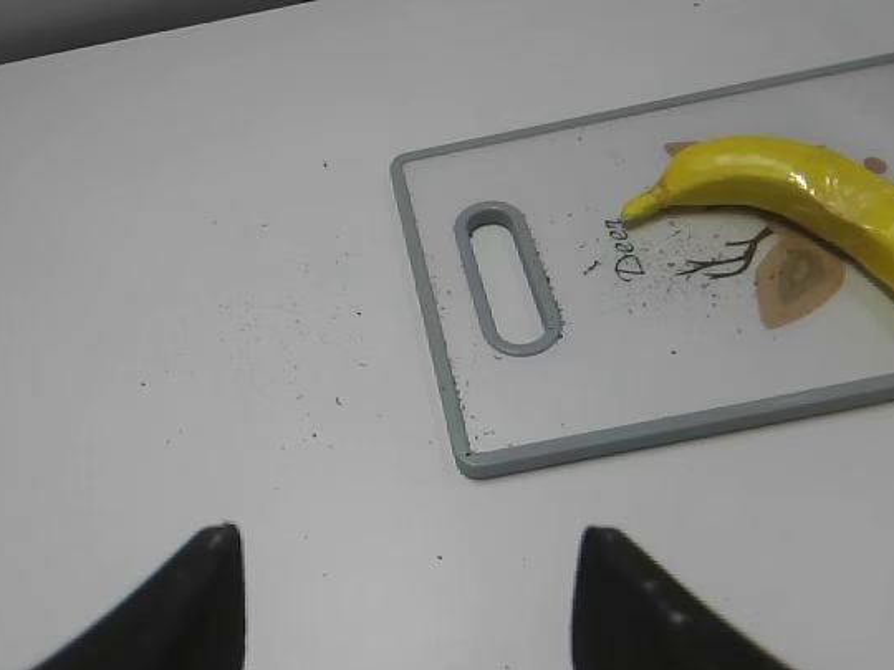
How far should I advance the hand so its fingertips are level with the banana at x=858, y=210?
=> 0.288 meters
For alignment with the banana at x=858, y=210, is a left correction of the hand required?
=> no
